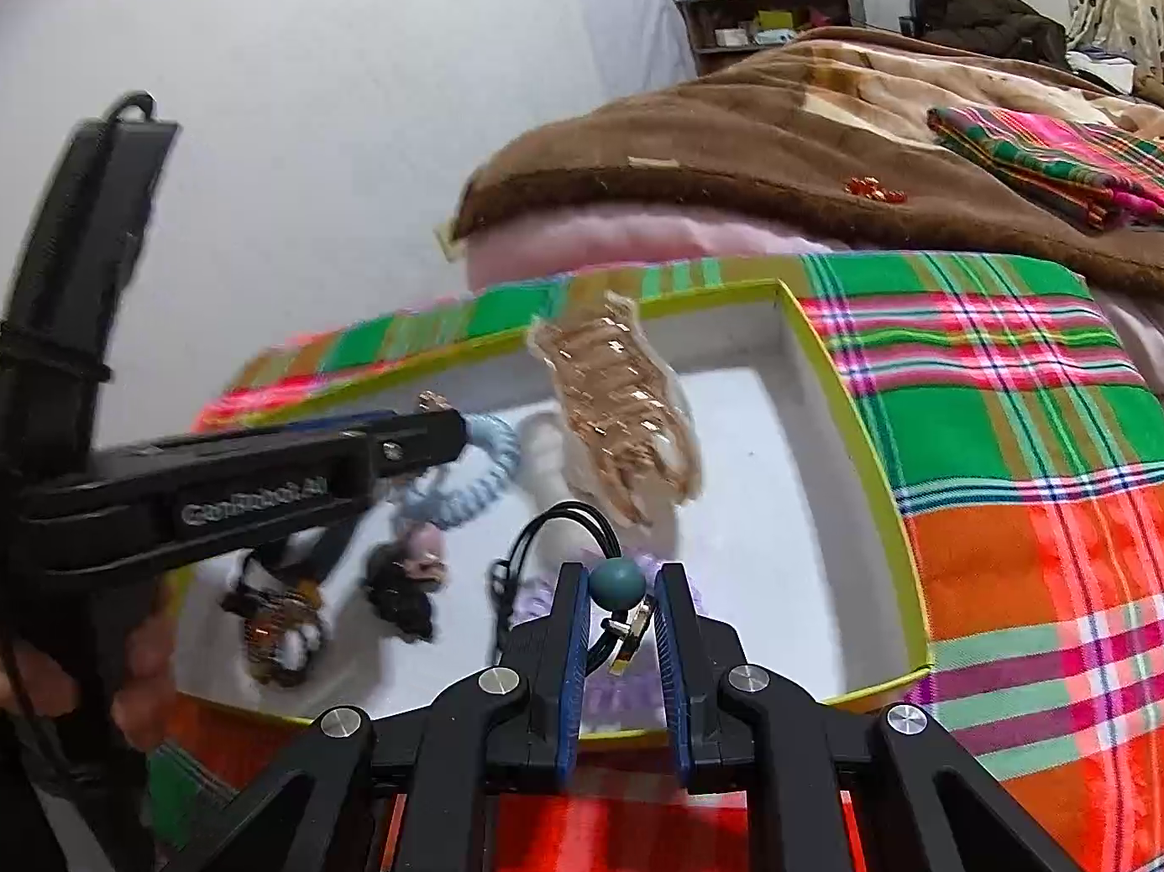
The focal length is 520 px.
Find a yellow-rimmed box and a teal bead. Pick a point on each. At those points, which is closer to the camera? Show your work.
Yellow-rimmed box: at (790, 545), depth ≈ 14.7 cm
Teal bead: at (618, 586), depth ≈ 12.1 cm
Compare the depths: 12.1 < 14.7
Closer to the camera: teal bead
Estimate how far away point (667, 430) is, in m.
0.131
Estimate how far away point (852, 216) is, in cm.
30.8
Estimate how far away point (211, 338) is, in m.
0.689
